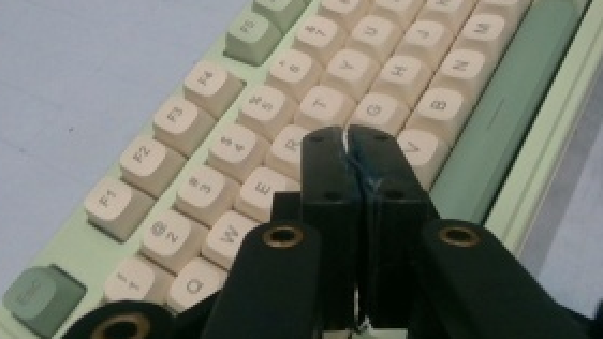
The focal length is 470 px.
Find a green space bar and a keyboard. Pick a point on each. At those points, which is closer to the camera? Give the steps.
Green space bar: pixel (475, 168), depth ≈ 14.2 cm
Keyboard: pixel (432, 41), depth ≈ 16.9 cm
Depths: 14.2 < 16.9
Closer: green space bar
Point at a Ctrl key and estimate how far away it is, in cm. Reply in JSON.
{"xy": [43, 297], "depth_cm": 14.5}
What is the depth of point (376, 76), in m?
0.17
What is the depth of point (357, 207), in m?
0.09
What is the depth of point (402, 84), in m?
0.16
